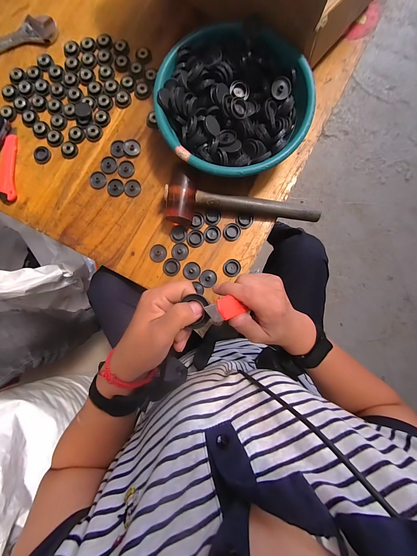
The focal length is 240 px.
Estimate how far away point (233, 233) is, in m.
0.458
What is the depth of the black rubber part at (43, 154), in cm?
47.6
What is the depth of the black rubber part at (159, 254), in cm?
46.2
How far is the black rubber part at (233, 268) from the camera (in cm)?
45.9
